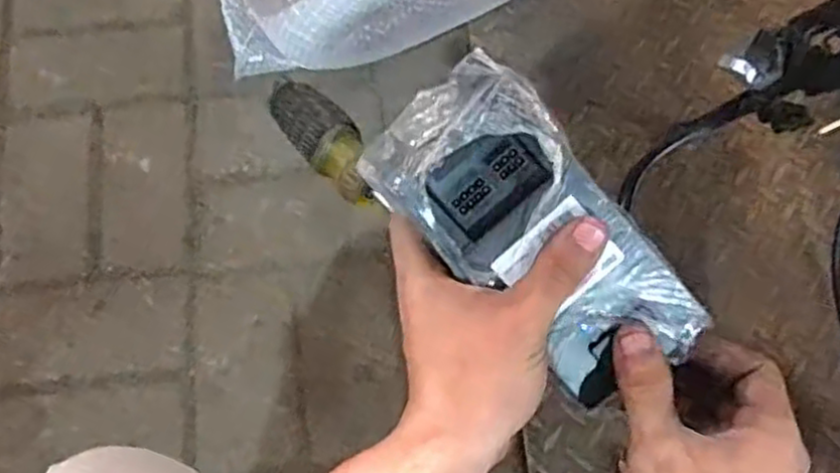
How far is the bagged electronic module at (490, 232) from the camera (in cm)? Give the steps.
Opposite edges: (414, 95), (679, 364)
Physical size ≈ 16.4 cm
Size in pixels = sqrt((679 - 414)^2 + (364 - 95)^2) = 378 px
Focal length ≈ 730 px
Distance from the camera = focal length * physical size / size in pixels = 730 * 16.4 / 378 = 31.7 cm
